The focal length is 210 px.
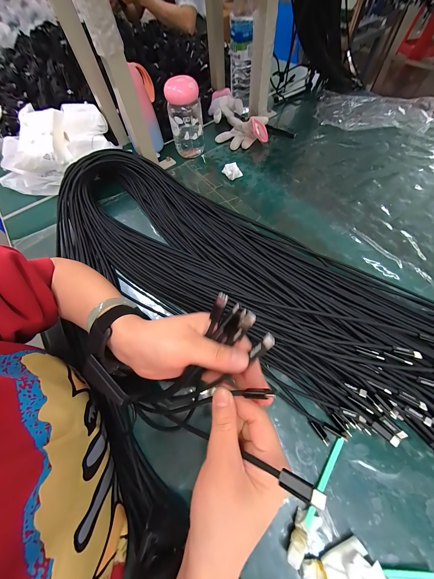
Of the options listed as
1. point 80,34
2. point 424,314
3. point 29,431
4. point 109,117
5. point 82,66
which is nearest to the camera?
point 29,431

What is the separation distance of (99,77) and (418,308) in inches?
27.32

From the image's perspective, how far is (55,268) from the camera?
276 millimetres

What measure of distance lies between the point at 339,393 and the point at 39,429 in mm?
294

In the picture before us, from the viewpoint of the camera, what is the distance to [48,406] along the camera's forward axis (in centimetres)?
19.0

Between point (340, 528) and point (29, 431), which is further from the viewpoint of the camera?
point (340, 528)

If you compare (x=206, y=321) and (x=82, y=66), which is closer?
(x=206, y=321)

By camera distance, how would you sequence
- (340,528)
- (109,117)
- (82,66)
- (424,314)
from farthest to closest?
(109,117) → (82,66) → (424,314) → (340,528)

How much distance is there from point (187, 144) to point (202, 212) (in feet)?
0.81

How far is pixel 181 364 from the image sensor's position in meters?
0.17

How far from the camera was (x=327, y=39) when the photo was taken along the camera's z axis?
54.1cm

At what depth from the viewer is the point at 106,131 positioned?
0.49 meters

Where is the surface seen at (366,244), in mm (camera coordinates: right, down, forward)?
(261, -79, 365)

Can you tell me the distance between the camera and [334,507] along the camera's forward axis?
0.21 meters

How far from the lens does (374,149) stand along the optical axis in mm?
490

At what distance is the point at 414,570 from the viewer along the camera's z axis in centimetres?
19.0

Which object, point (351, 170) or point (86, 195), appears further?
point (351, 170)

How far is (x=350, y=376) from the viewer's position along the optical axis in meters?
0.24

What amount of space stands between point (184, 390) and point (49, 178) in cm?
55.1

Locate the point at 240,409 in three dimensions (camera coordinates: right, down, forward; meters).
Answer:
(0.019, 0.096, 0.167)

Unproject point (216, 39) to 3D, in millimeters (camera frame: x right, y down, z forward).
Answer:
(-1, -649, 542)

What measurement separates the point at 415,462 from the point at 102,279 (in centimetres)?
42.3

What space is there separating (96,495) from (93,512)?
1.0 centimetres
